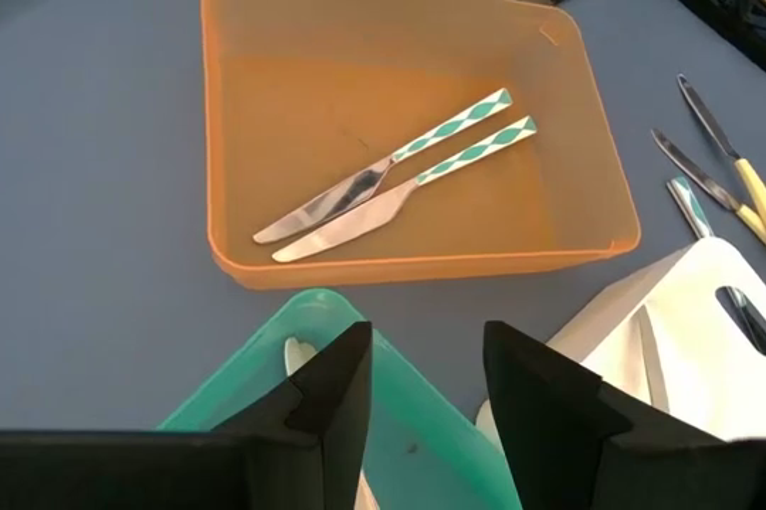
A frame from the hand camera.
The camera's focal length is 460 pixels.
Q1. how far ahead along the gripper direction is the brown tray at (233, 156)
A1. about 20 cm

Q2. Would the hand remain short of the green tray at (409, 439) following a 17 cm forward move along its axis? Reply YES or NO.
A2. NO

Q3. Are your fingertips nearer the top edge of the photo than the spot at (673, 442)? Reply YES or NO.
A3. YES

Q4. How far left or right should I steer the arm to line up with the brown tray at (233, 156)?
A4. 11 cm left

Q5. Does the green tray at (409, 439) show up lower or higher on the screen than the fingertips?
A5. lower

